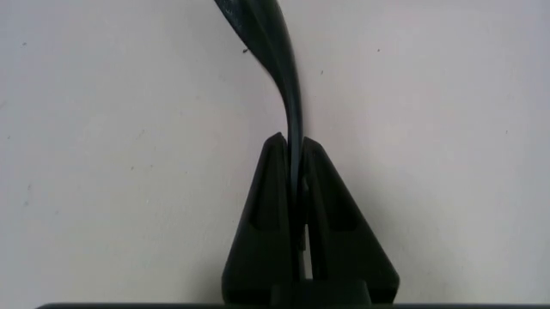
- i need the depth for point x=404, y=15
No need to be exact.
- 6in, roughly.
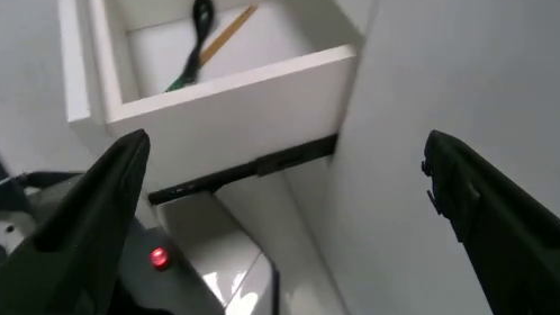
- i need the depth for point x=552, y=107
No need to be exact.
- 7in, roughly.
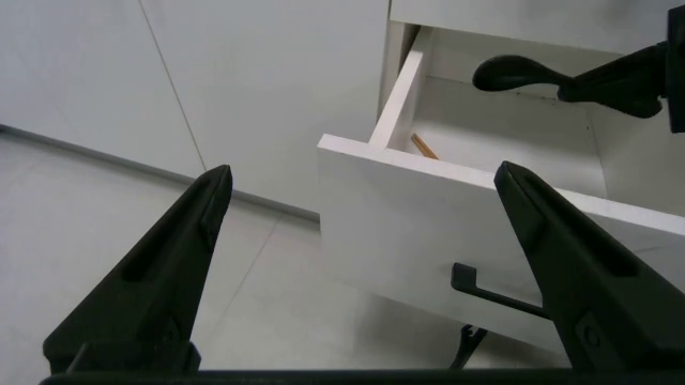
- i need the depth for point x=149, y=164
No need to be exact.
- 33in, roughly.
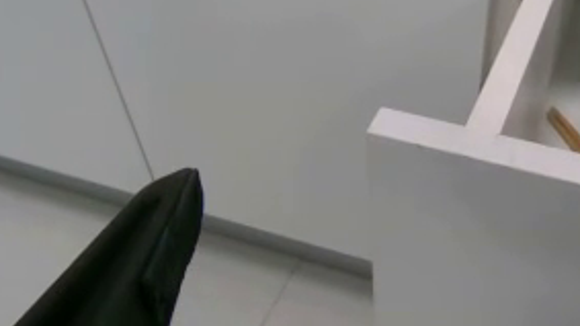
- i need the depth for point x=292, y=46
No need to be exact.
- 24in, roughly.
